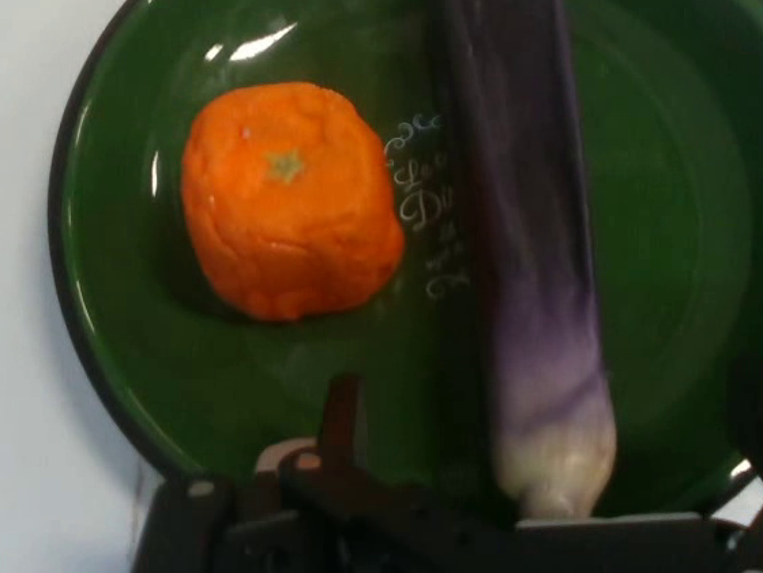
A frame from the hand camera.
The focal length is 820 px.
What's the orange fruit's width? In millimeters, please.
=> about 55 mm
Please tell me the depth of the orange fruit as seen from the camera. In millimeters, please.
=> about 204 mm
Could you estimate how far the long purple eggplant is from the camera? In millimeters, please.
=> about 214 mm
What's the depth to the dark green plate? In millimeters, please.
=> about 253 mm
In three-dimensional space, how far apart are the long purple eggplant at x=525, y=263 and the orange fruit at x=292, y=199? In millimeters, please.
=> about 62 mm
